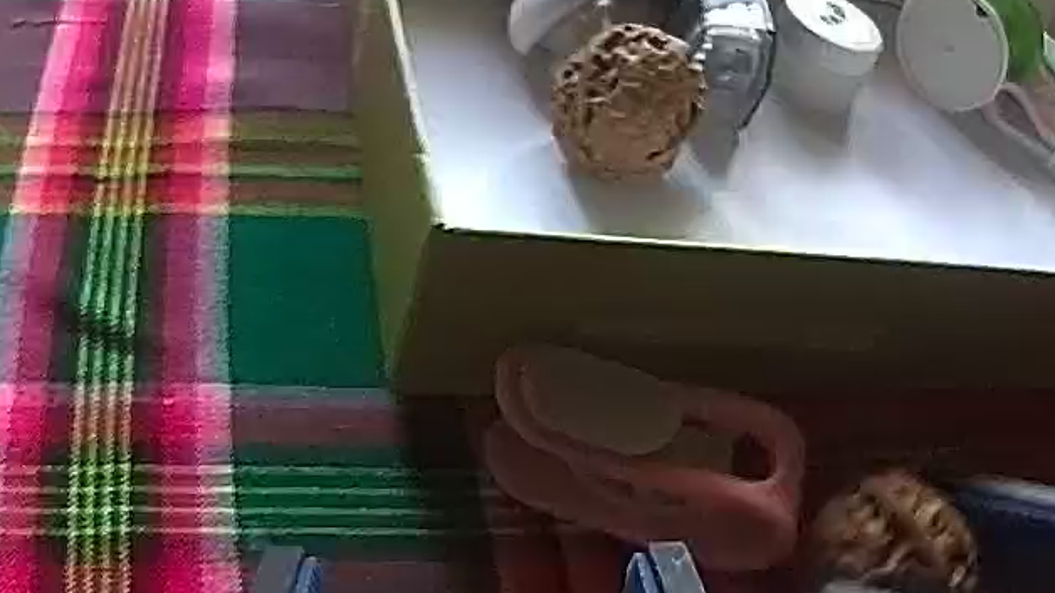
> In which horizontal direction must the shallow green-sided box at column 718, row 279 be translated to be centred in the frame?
left
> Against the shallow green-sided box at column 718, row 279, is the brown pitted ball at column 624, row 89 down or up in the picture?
up
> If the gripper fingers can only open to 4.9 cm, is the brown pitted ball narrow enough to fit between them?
yep
